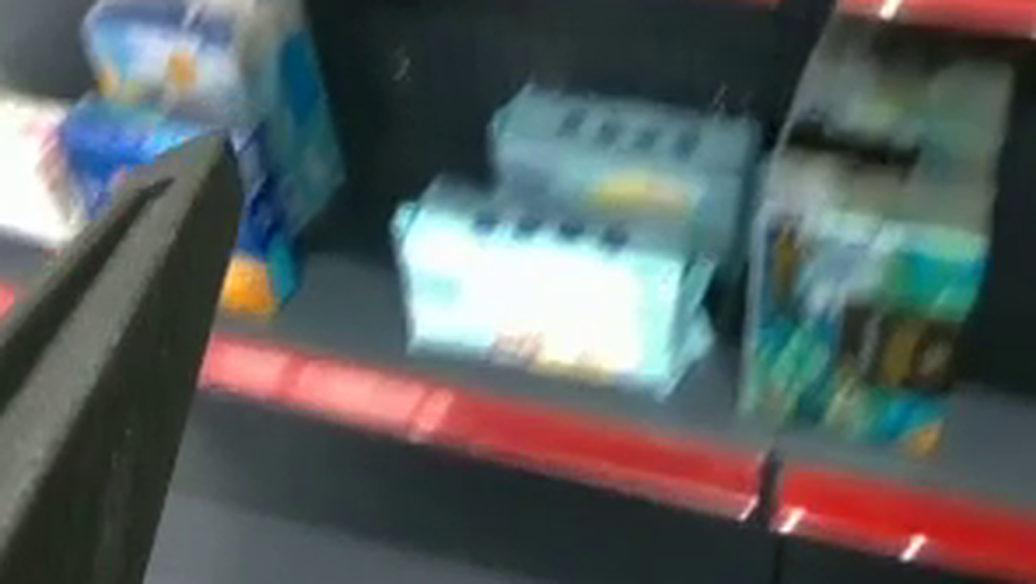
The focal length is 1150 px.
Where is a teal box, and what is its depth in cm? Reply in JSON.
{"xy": [869, 239], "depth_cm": 66.7}
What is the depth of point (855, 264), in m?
0.68
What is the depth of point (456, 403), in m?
0.81
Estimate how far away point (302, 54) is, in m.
0.90
